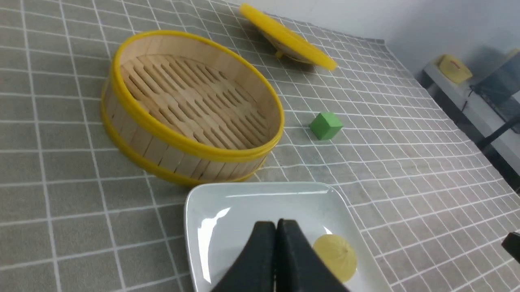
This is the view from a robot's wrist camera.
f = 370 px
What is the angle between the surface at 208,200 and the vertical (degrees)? 59
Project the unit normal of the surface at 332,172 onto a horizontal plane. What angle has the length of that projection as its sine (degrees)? 0
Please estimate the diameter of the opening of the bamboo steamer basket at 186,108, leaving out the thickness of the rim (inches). 8.2
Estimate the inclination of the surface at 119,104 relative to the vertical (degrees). 0
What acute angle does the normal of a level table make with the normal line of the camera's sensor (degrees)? 52
